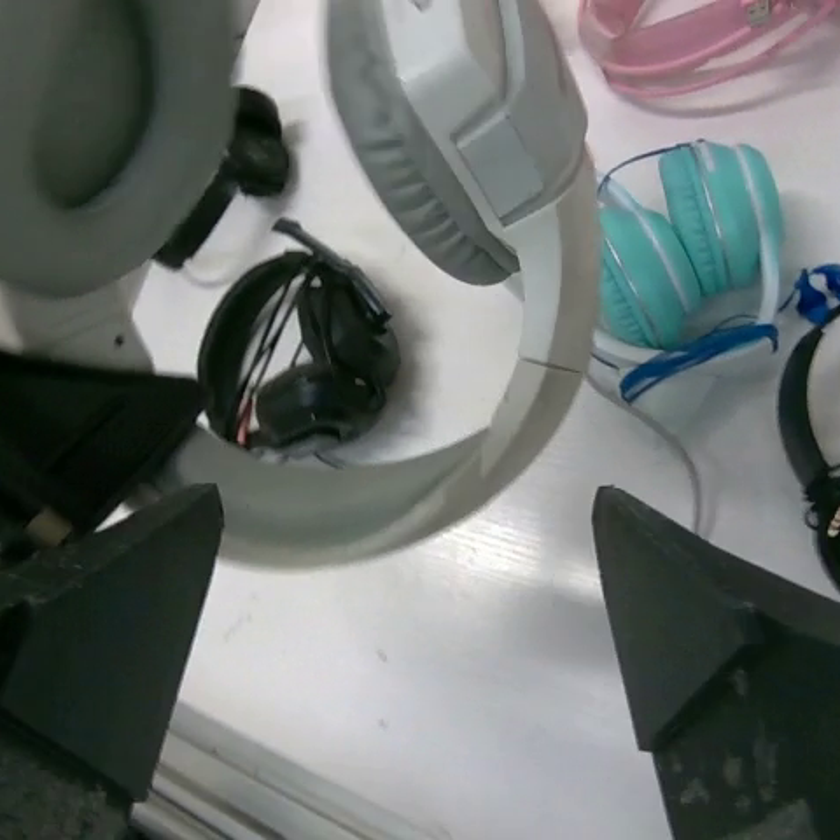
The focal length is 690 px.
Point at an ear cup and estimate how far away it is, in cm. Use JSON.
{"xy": [646, 301], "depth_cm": 36.8}
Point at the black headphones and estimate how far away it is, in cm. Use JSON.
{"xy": [328, 401], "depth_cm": 44.8}
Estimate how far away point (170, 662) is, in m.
0.123
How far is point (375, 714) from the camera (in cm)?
43.2
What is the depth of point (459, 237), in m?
0.196
